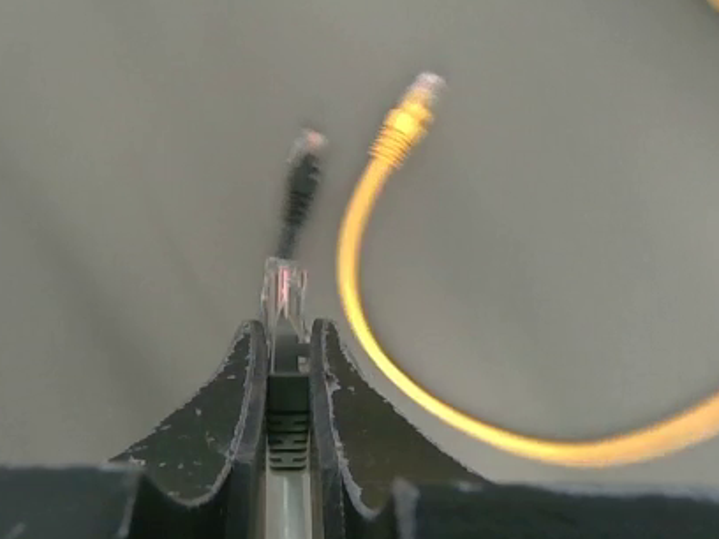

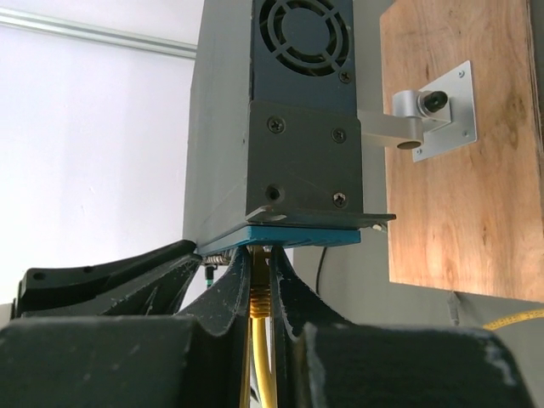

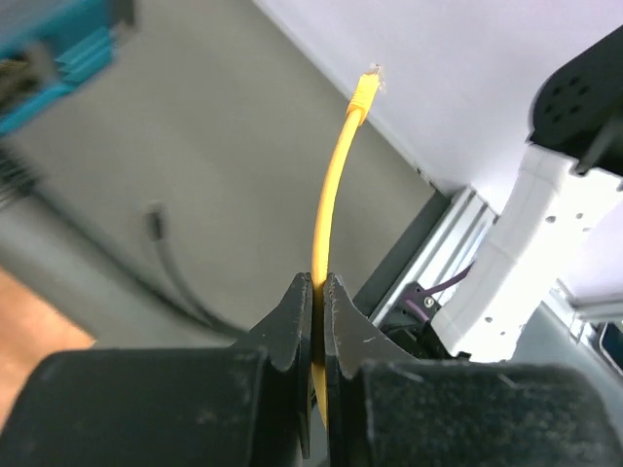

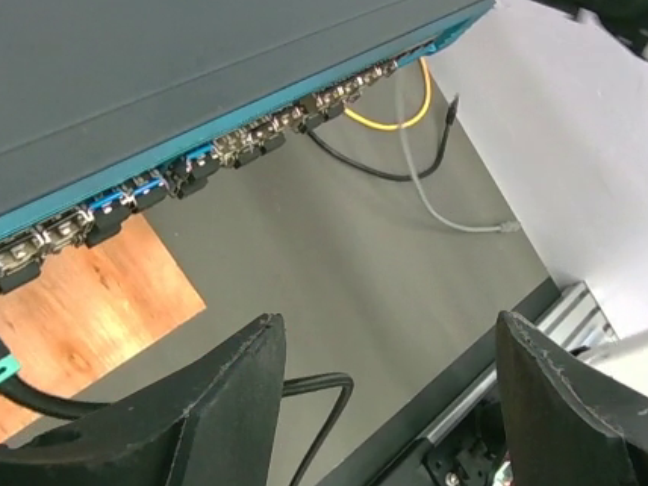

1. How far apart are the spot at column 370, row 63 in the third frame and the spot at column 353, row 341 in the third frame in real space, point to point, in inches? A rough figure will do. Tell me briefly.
23 in
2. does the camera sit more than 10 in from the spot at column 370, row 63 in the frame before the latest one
yes
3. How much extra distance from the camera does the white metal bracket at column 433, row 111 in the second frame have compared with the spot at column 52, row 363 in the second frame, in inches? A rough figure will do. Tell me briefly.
About 14 in further away.
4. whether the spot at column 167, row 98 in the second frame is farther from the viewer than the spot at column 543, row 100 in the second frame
yes
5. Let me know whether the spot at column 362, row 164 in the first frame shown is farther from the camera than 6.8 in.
yes
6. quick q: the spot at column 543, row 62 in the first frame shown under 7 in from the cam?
no
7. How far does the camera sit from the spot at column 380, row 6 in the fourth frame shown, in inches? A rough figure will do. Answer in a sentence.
I'd estimate 11 in.
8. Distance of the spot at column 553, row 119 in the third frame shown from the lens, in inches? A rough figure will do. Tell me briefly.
11 in, roughly.
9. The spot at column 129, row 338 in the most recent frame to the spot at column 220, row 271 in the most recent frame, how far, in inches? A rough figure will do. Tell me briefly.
Estimated: 4 in.
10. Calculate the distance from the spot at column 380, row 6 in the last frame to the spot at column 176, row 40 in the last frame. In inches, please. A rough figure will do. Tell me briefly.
About 4 in.
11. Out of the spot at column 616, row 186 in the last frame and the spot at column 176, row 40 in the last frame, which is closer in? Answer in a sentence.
I'd say the spot at column 176, row 40 in the last frame.
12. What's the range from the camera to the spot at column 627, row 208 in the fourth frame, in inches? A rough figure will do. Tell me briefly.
About 30 in from the camera.
